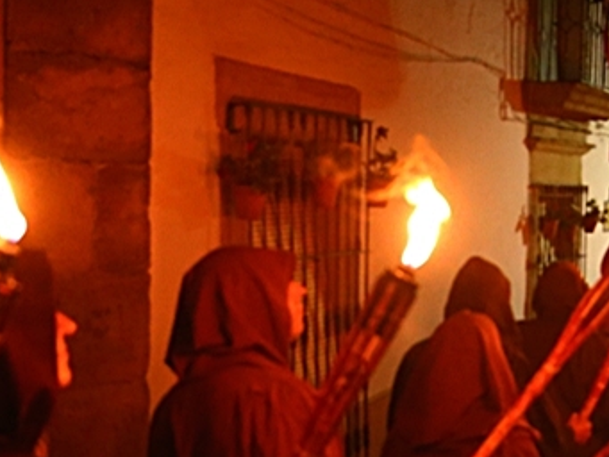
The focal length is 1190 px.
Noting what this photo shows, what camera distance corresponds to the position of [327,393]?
2.36 m

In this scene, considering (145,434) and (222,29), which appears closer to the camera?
(145,434)

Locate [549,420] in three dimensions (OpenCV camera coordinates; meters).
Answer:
(1.31, 1.03, 6.24)

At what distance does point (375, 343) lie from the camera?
2315 millimetres

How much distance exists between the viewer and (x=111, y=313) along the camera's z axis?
5629 millimetres

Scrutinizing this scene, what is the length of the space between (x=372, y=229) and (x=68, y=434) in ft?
11.7

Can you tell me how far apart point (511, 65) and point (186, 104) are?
5.63m

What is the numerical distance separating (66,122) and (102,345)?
104 centimetres

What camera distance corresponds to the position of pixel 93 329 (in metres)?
5.57

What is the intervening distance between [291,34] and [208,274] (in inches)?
170

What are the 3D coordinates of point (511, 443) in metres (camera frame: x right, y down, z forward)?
(0.82, 0.86, 4.65)

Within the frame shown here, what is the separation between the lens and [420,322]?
9.37m

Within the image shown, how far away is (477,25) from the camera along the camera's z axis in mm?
10685

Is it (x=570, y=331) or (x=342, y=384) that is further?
(x=570, y=331)

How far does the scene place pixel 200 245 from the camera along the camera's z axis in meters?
6.78

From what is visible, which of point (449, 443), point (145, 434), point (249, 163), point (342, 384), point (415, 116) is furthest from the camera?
point (415, 116)

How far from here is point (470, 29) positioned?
1053 cm

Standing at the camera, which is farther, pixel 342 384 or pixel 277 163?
pixel 277 163

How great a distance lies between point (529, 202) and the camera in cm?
1206

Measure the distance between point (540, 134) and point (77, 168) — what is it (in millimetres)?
7628

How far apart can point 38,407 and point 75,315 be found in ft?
9.39

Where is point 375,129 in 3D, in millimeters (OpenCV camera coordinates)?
(529, -729, 8774)

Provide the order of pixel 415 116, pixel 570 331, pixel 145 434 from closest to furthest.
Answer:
pixel 570 331 < pixel 145 434 < pixel 415 116
